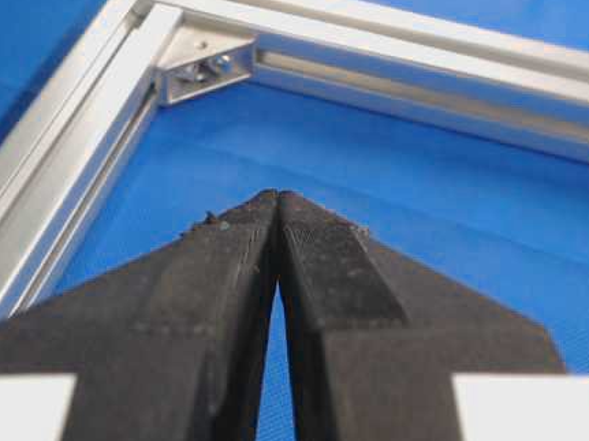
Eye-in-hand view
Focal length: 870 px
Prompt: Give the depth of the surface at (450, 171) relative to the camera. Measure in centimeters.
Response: 31.9

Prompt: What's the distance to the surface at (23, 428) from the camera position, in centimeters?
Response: 6.7

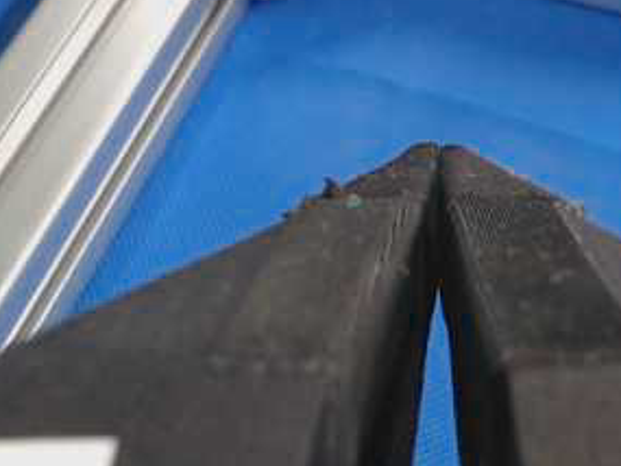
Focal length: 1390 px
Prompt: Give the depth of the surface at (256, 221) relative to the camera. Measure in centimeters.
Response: 29.1

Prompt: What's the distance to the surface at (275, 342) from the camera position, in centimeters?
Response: 8.3

